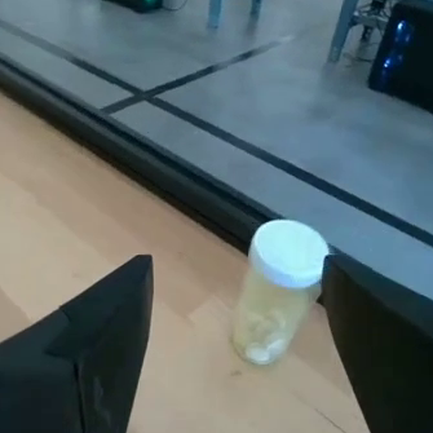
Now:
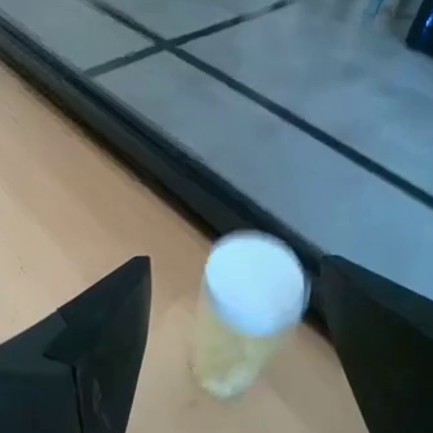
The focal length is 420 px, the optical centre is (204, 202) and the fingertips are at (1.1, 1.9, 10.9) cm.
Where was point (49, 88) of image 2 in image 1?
[70, 126]
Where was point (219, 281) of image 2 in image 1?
[265, 254]
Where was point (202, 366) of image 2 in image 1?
[242, 339]
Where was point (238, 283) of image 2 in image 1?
[281, 253]
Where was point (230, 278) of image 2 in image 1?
[276, 251]
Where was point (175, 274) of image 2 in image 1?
[207, 276]
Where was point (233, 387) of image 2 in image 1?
[270, 355]
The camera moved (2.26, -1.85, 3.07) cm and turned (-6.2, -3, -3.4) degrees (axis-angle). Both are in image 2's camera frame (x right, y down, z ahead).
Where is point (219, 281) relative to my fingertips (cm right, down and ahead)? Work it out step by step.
Same point in image 1: (265, 254)
Lens distortion: small
Without the rotation = (265, 254) rotated by (6.2, 3, 3.4) degrees = (285, 213)
Shift in y = 213 - 281 = -68 px
Pixels from centre = 213 - 202 = 11 px
Depth = (focal length * move down - pixels from centre * move ahead) / shift = (420 * (-1.85) - 11 * 3.07) / (-68) = (-777 - 33.77) / (-68) = -810.77 / (-68) = 11.9 cm
Right of the camera = (x - centre x) * depth / focal length = (219 - 204) * 11.9 / 420 = 0.4 cm
Down from the camera = (y - centre y) * depth / focal length = (281 - 202) * 11.9 / 420 = 2.2 cm
Offset = (right, down, depth) - fingertips = (0.4, 2.2, 11.9) - (1.1, 1.9, 10.9) = (-0.7, 0.3, 1.0) cm
If I closed now, would that point be between the fingertips? maybe
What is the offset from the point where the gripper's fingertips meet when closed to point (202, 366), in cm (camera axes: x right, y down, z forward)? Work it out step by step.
Same point in image 1: (242, 339)
Lens distortion: small
Without the rotation = (242, 339) rotated by (6.2, 3, 3.4) degrees = (256, 293)
Shift in y = 293 - 366 = -73 px
Pixels from centre = 293 - 202 = 91 px
Depth = (focal length * move down - pixels from centre * move ahead) / shift = (420 * (-1.85) - 91 * 3.07) / (-73) = (-777 - 279.37) / (-73) = -1056.37 / (-73) = 14.5 cm
Right of the camera = (x - centre x) * depth / focal length = (202 - 204) * 14.5 / 420 = -0.1 cm
Down from the camera = (y - centre y) * depth / focal length = (366 - 202) * 14.5 / 420 = 5.7 cm
Offset = (right, down, depth) - fingertips = (-0.1, 5.7, 14.5) - (1.1, 1.9, 10.9) = (-1.2, 3.8, 3.6) cm
If I closed now, would that point be between the fingertips? no
